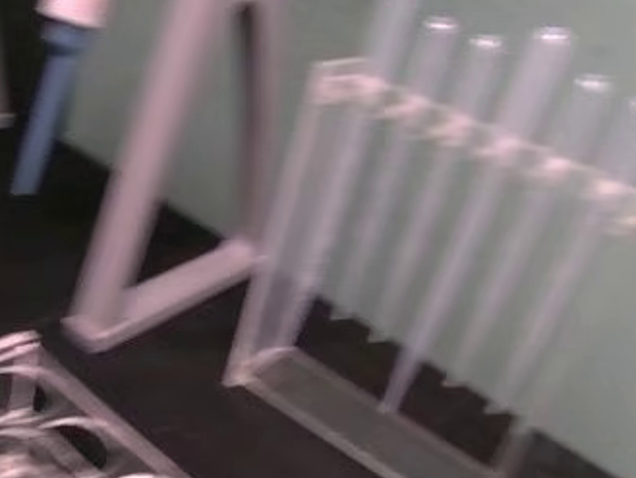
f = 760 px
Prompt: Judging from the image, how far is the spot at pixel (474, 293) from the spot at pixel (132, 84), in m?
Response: 0.525 meters

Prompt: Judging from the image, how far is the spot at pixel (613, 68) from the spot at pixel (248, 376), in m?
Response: 0.455 meters

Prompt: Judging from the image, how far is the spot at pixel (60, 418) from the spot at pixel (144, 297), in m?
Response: 0.113 meters

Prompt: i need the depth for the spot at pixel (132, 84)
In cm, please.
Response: 101.1 centimeters

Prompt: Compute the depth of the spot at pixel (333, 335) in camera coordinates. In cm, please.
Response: 51.0 centimeters

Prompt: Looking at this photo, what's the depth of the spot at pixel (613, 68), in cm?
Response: 69.5 centimeters

